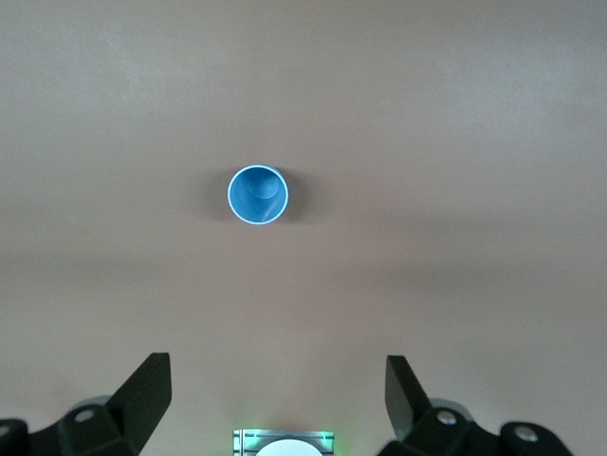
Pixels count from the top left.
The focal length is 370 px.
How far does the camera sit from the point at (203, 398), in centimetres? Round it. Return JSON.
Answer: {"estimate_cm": 68}
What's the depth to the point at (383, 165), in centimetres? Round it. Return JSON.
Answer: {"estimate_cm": 57}
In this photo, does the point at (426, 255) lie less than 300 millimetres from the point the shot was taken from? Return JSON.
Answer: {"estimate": false}
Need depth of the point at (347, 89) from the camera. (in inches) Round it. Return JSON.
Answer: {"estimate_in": 21}
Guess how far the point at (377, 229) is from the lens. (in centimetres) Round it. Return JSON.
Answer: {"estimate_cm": 60}
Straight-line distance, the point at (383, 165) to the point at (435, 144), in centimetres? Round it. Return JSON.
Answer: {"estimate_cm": 9}
